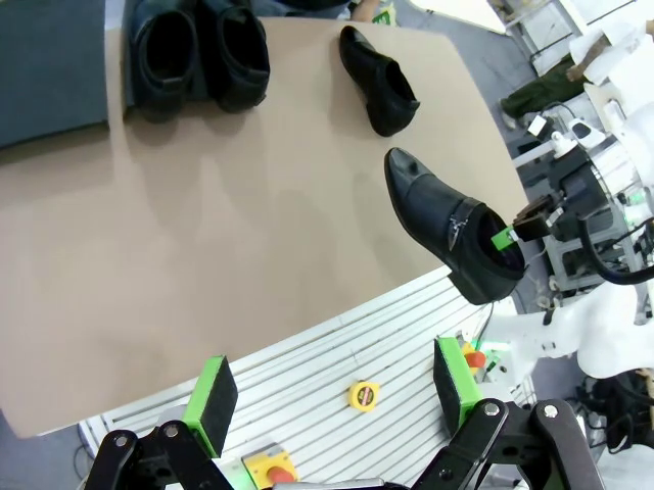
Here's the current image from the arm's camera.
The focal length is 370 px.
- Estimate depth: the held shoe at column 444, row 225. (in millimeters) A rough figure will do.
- 479 millimeters.
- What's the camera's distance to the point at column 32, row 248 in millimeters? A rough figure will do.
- 385 millimeters.
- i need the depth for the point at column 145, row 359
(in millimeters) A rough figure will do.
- 431 millimeters.
